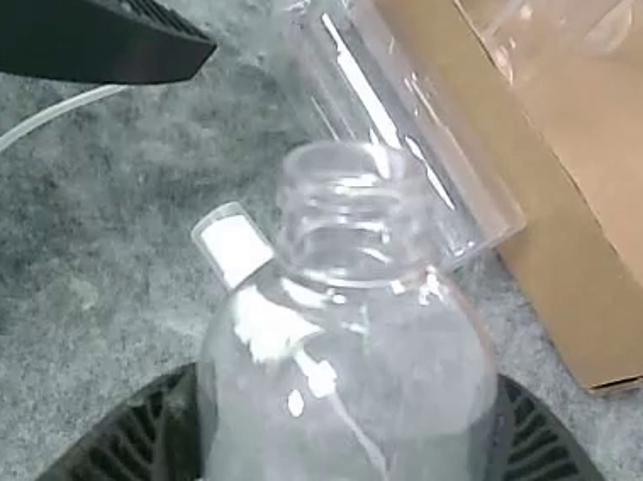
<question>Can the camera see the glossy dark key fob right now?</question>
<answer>No</answer>
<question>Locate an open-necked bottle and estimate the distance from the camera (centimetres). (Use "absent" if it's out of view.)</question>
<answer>346,420, 11.7 centimeters</answer>
